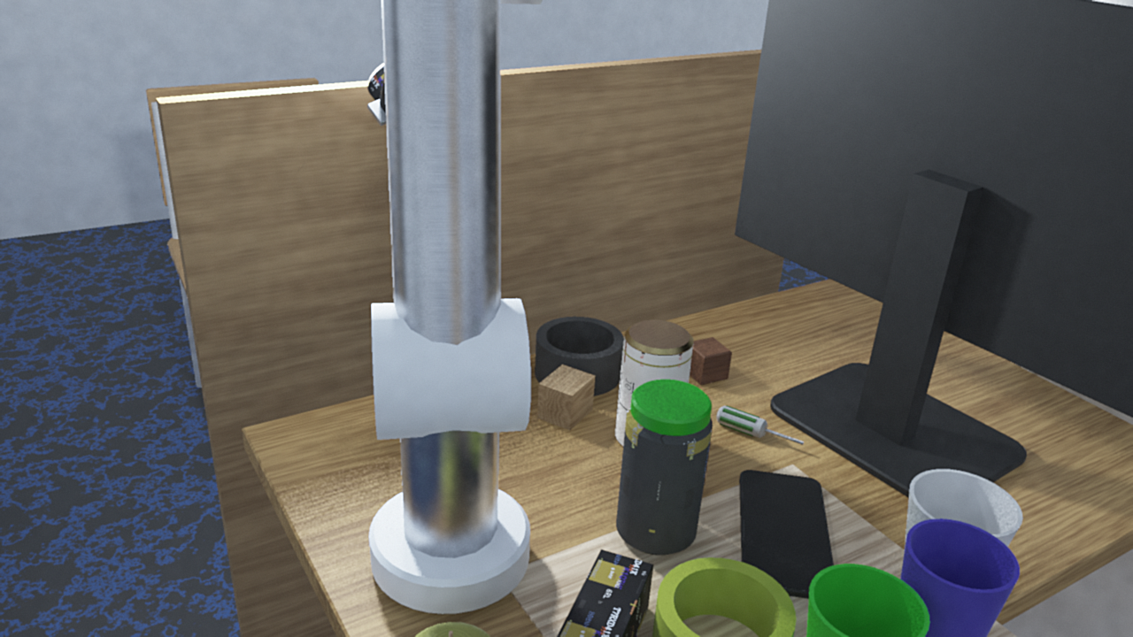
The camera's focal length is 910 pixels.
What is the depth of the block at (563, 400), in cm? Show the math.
Real size ~ 6.1 cm
Edge pixels: (555, 425), (575, 369)
Apparent size = sqrt((575 - 555)**2 + (425 - 369)**2) = 59 px
Depth = focal length * real size / apparent size = 910 * 6.1 / 59 = 94.1 cm
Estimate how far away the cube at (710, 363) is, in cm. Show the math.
Real size ~ 5.1 cm
Edge pixels: (708, 383), (714, 338)
Apparent size = sqrt((714 - 708)**2 + (383 - 338)**2) = 45 px
Depth = focal length * real size / apparent size = 910 * 5.1 / 45 = 103.1 cm
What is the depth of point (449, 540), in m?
0.699
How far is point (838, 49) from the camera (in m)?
0.898
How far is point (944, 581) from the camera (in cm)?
60.5
